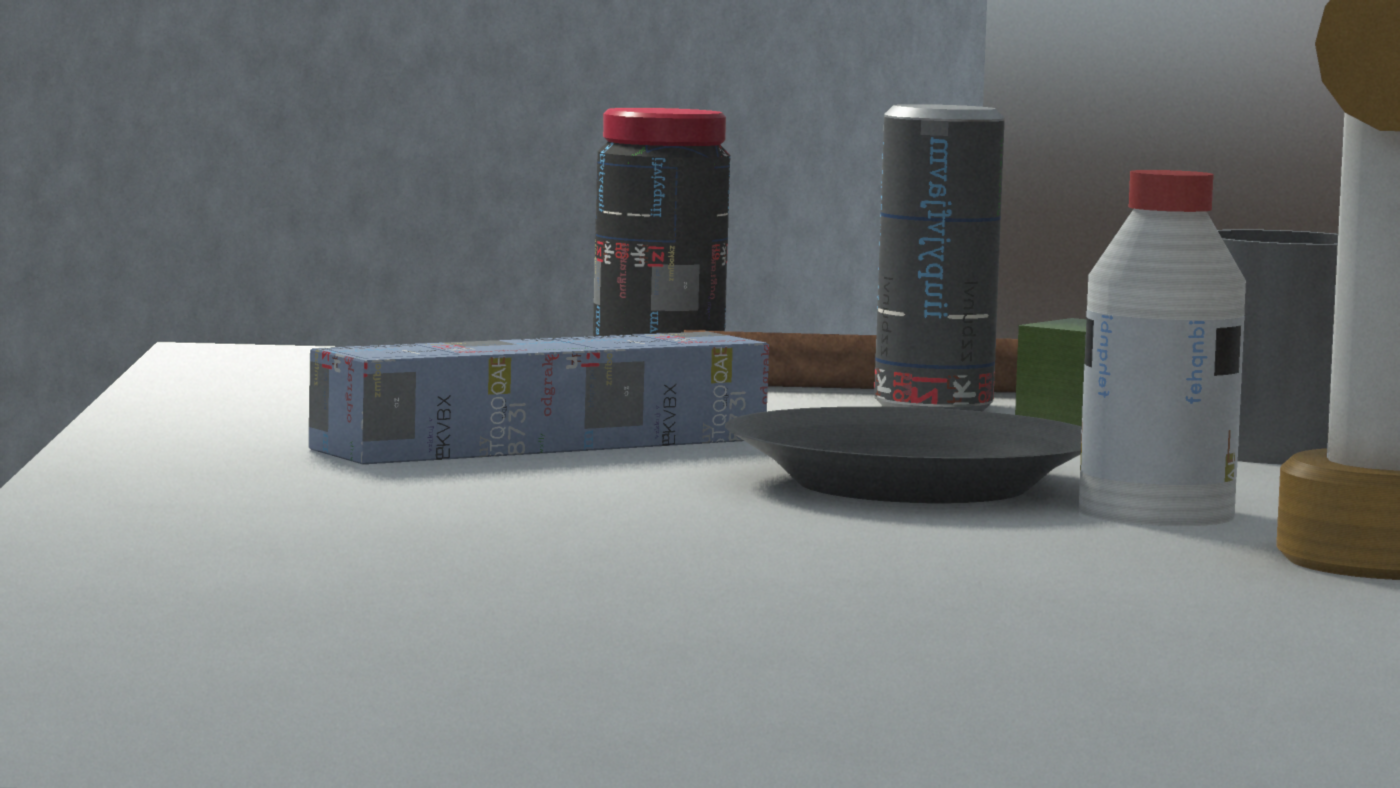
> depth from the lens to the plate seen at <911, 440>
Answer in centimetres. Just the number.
143
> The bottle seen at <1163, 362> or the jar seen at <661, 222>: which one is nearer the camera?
bottle
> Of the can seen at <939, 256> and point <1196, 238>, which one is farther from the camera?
can seen at <939, 256>
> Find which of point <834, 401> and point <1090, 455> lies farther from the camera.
point <834, 401>
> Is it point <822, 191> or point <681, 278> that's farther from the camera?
point <822, 191>
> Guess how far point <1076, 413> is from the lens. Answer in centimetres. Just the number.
153
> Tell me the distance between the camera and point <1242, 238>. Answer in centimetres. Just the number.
152
